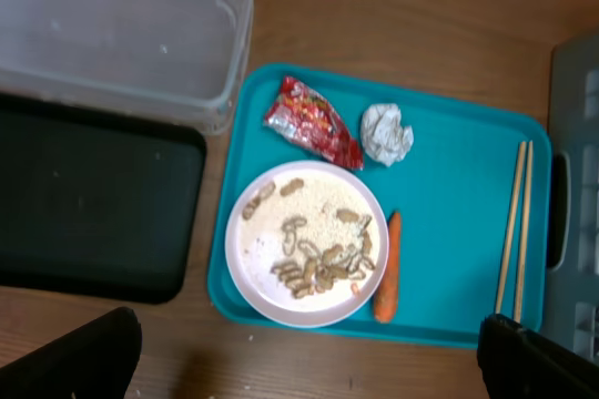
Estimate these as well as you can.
Q: The teal tray located at <448, 184> is the destination. Which way should the red snack wrapper be pushed: left or right?
A: right
Q: The direction from the teal tray located at <448, 184> to the red snack wrapper in the image: down or up?
A: up
